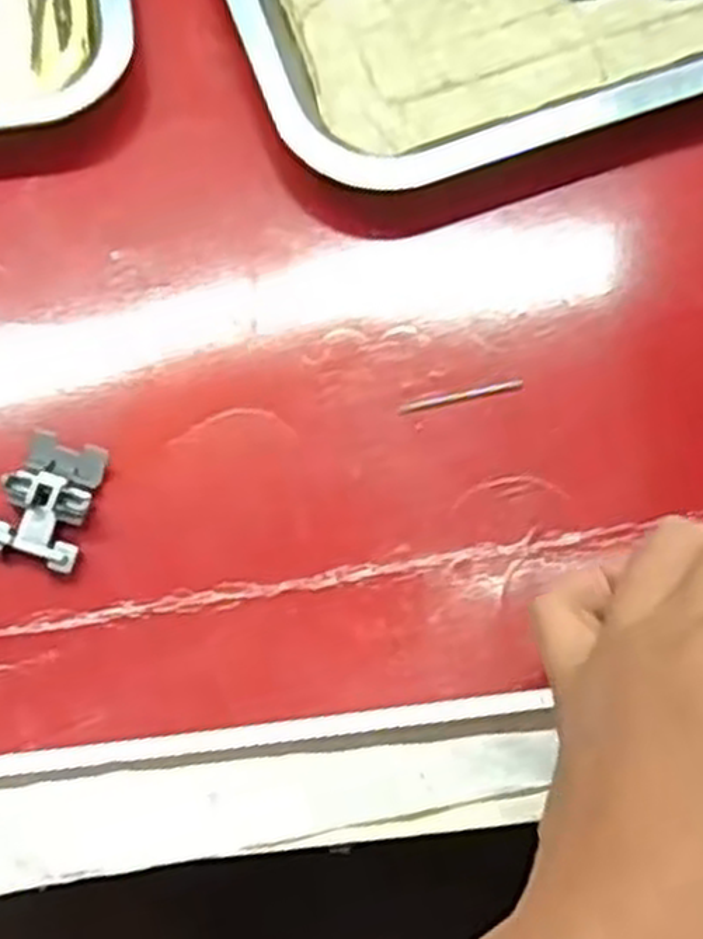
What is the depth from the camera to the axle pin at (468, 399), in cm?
38.3
